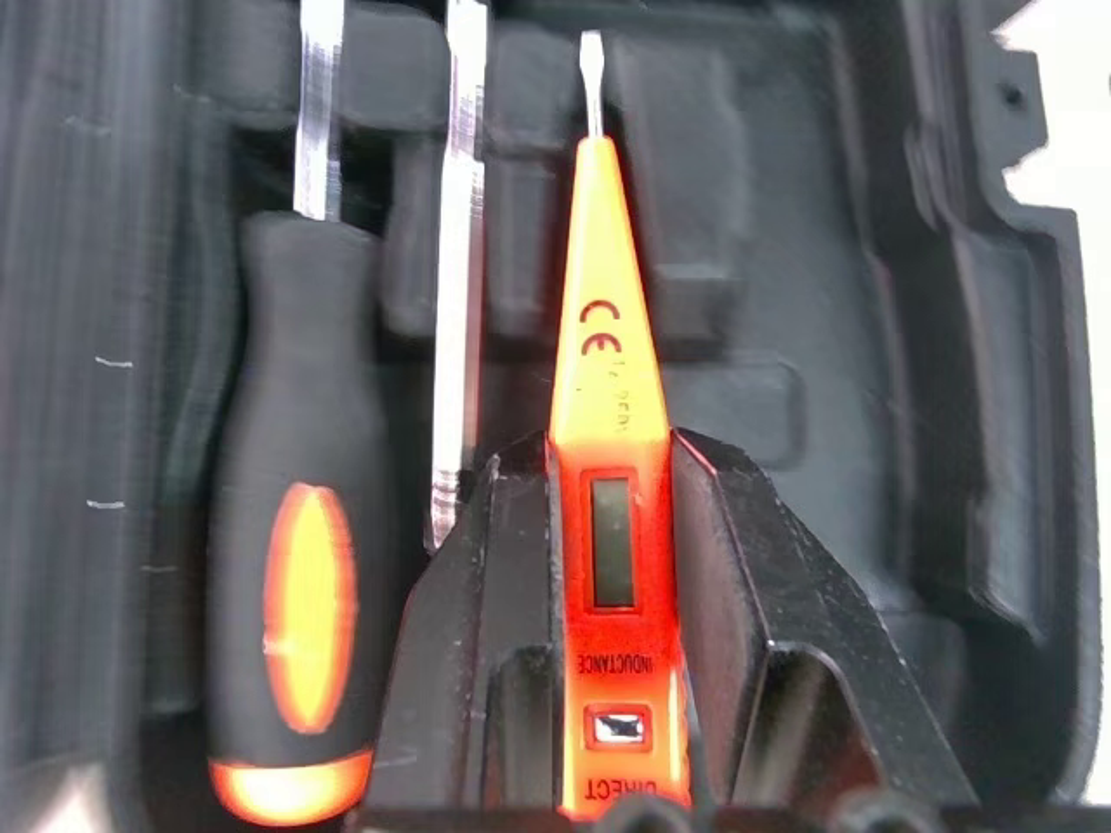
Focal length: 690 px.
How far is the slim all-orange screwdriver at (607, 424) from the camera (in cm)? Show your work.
Physical span ≈ 1.6 cm
Edges: (548, 428), (668, 421)
Apparent span = √((668 - 548)² + (428 - 421)²) = 120 px
Depth = focal length · physical span / apparent span = 690 · 1.6 / 120 = 9.2 cm
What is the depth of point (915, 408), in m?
0.12
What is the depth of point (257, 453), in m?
0.09
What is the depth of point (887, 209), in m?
0.13
